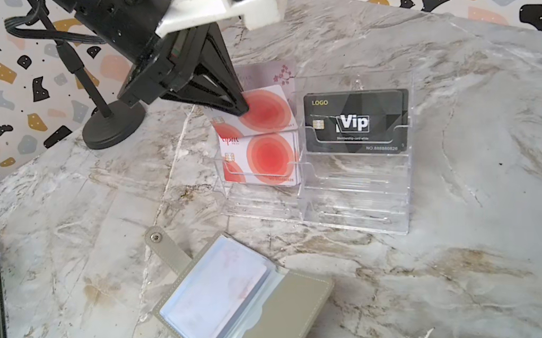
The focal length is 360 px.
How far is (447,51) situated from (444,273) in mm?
315

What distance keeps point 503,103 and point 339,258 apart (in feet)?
0.821

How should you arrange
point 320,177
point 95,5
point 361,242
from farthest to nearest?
1. point 320,177
2. point 361,242
3. point 95,5

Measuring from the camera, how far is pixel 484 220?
330mm

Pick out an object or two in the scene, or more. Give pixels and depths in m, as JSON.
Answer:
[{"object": "red-circle card", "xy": [264, 108], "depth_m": 0.344}]

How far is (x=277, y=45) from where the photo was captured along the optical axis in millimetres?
642

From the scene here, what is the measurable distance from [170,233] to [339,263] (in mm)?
194

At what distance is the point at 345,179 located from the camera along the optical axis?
1.305ft

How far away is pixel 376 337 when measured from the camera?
0.937 feet

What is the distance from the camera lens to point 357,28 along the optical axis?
1.993 ft

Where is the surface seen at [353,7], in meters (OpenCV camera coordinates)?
(0.145, -0.273, 0.662)

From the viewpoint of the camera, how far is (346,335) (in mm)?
292

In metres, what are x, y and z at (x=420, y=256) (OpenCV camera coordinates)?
(0.127, 0.070, 0.320)

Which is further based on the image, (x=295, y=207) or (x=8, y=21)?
(x=8, y=21)

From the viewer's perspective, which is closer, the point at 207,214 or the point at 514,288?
the point at 514,288

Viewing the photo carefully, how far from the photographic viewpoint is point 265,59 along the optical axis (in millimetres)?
622

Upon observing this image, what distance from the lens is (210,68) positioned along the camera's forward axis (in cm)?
28.0

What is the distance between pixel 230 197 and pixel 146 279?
0.123 metres
